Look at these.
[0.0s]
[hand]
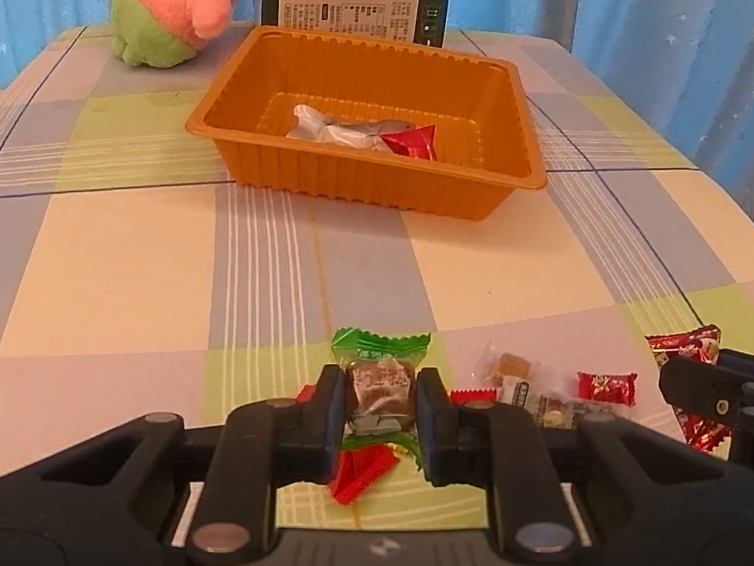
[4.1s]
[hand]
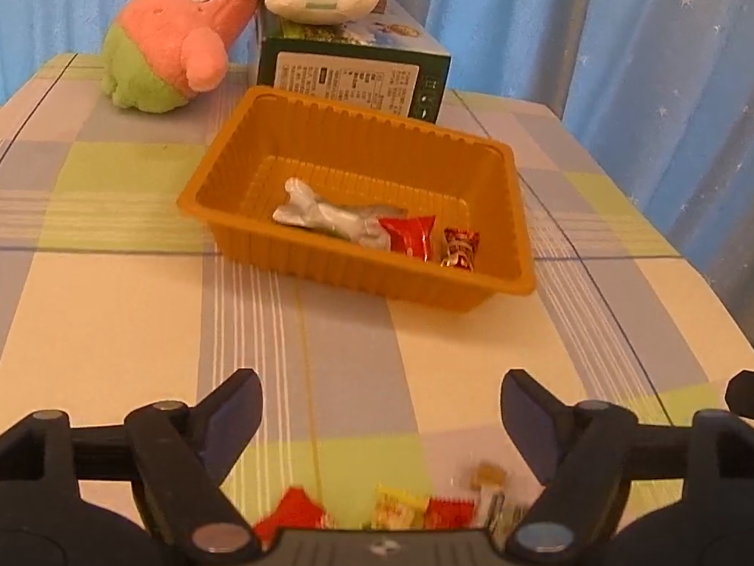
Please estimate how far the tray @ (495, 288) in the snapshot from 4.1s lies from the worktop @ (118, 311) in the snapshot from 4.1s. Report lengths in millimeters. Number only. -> 280
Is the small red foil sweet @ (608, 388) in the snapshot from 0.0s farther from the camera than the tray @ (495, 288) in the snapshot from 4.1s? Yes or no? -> no
